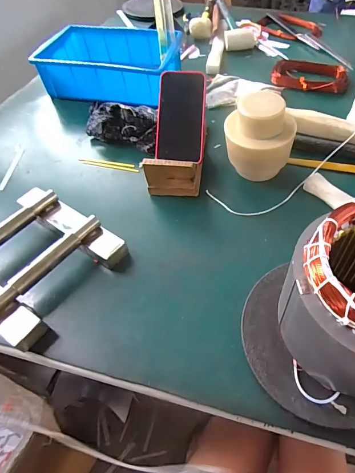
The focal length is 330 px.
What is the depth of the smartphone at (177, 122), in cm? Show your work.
Edges: (183, 71), (178, 161)
Actual size parallel to the image plane ~ 15.7 cm
Apparent size = sqrt((183 - 178)**2 + (161 - 71)**2) = 90 px
Depth = focal length * actual size / apparent size = 330 * 15.7 / 90 = 57.6 cm
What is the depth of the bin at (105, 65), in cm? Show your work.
Edges: (28, 57), (180, 69)
Actual size parallel to the image plane ~ 35.2 cm
Apparent size = sqrt((180 - 28)**2 + (69 - 57)**2) = 152 px
Depth = focal length * actual size / apparent size = 330 * 35.2 / 152 = 76.4 cm
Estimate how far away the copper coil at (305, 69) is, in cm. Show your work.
Edges: (271, 72), (349, 81)
Actual size parallel to the image plane ~ 18.4 cm
Apparent size = sqrt((349 - 271)**2 + (81 - 72)**2) = 79 px
Depth = focal length * actual size / apparent size = 330 * 18.4 / 79 = 76.9 cm
